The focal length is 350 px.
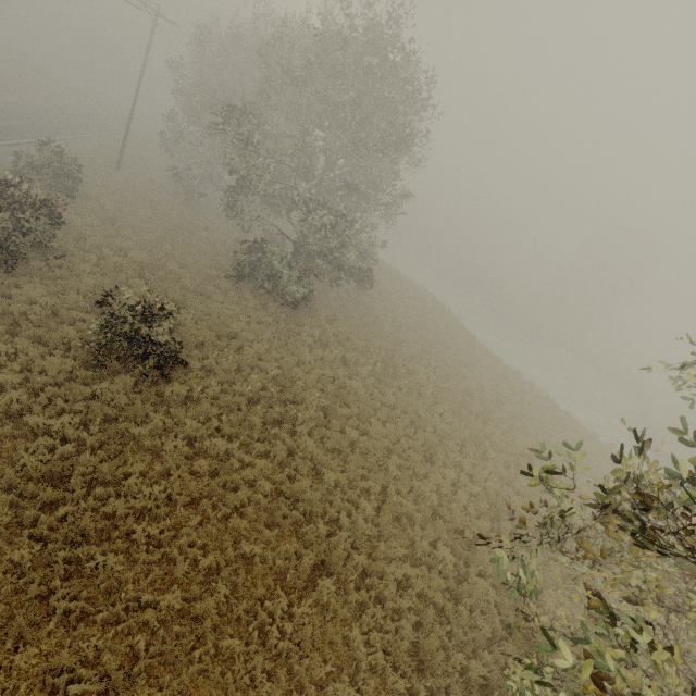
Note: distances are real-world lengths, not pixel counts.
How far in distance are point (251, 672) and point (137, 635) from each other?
2293 mm

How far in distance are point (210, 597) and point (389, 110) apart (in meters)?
20.2

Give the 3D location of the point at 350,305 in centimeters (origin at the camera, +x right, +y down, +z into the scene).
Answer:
(20, -313, 2533)

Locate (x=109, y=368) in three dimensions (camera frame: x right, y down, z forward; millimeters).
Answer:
(-7910, 667, 11531)

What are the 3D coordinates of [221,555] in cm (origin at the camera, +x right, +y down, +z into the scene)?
(-298, 486, 817)

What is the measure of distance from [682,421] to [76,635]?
9566 mm

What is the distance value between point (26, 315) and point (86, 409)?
5544 millimetres

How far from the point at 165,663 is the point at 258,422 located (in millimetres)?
6454

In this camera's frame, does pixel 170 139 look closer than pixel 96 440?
No

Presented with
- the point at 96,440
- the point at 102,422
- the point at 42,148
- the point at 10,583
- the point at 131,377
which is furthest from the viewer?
the point at 42,148

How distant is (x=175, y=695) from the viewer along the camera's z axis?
244 inches

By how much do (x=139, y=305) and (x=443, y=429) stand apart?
13677 millimetres

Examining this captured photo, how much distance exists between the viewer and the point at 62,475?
8047 mm

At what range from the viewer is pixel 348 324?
22578 millimetres

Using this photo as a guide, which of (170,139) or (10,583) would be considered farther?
(170,139)

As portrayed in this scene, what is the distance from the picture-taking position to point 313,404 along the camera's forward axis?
1384cm

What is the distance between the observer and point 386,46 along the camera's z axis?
1442 centimetres

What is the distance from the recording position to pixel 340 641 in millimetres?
7922

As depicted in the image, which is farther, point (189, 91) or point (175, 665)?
point (189, 91)

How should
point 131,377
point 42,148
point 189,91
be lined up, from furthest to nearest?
1. point 189,91
2. point 42,148
3. point 131,377
